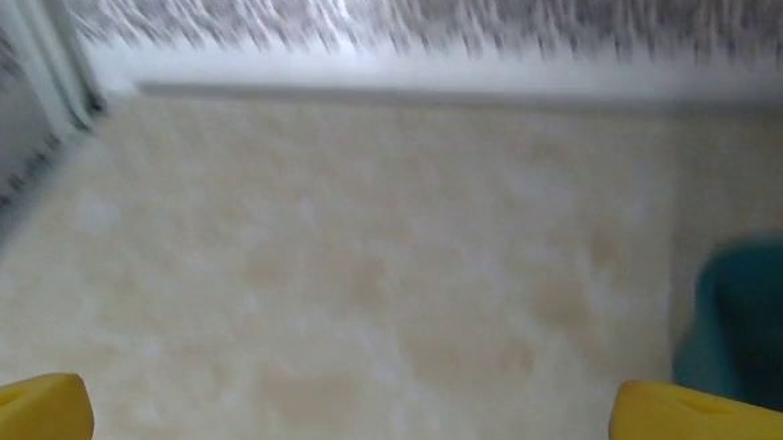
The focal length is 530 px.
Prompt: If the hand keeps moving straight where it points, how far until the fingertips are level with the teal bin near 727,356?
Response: 8.7 centimetres

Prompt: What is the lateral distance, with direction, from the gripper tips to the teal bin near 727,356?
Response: 14.5 centimetres right

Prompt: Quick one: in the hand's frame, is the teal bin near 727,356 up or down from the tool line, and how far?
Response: 6.5 centimetres down

